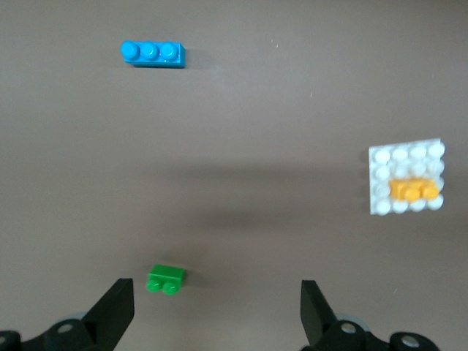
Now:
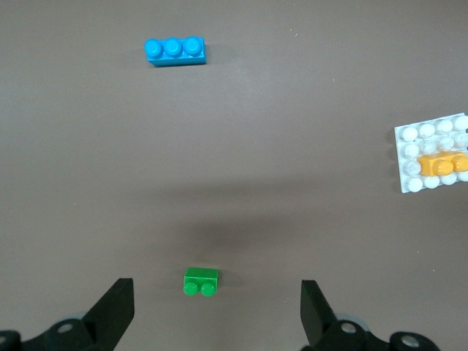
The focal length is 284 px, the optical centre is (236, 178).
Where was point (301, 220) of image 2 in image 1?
[267, 230]
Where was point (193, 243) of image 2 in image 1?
[161, 241]
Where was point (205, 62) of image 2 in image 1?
[183, 66]
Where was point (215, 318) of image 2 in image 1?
[177, 314]
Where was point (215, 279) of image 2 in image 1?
[178, 279]
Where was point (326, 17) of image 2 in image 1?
[309, 30]
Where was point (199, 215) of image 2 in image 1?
[169, 215]
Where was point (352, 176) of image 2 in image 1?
[322, 192]
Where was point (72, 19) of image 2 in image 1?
[54, 11]
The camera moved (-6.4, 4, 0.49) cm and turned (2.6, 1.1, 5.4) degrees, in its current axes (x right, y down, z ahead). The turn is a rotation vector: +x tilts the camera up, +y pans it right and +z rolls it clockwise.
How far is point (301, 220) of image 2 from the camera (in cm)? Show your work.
In image 1: (267, 230)
Lens distortion: small
Without the rotation = (267, 230) rotated by (-2.6, -1.1, -5.4) degrees = (267, 240)
Parallax in x = 267 - 301 = -34 px
Pixels from centre = 267 - 236 = 31 px
Depth = (focal length · move right - pixels from centre · move ahead) / parallax = (284 · (-6.4) - 31 · 0.49) / (-34) = (-1817.6 - 15.19) / (-34) = -1832.79 / (-34) = 53.9 cm
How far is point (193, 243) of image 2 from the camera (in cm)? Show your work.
In image 1: (161, 241)
Lens distortion: small
Without the rotation = (161, 241) rotated by (-2.6, -1.1, -5.4) degrees = (161, 262)
Parallax in x = 161 - 193 = -32 px
Pixels from centre = 161 - 236 = -75 px
Depth = (focal length · move right - pixels from centre · move ahead) / parallax = (284 · (-6.4) - (-75) · 0.49) / (-32) = (-1817.6 - (-36.75)) / (-32) = -1780.85 / (-32) = 55.7 cm
